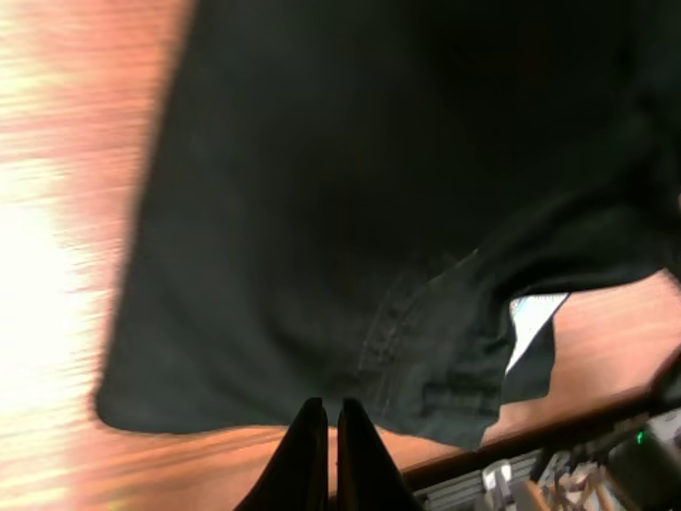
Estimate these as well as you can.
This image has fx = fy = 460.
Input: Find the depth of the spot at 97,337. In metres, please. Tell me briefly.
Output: In camera coordinates, the spot at 97,337 has a depth of 0.215 metres.
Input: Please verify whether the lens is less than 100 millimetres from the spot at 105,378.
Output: No.
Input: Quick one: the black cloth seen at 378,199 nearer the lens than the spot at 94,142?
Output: No.
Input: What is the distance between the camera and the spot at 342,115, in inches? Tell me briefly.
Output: The z-distance from the camera to the spot at 342,115 is 7.2 inches.
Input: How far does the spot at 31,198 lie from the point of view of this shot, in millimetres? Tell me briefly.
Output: The spot at 31,198 is at a depth of 169 millimetres.
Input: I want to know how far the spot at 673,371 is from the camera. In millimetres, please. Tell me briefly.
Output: The depth of the spot at 673,371 is 469 millimetres.
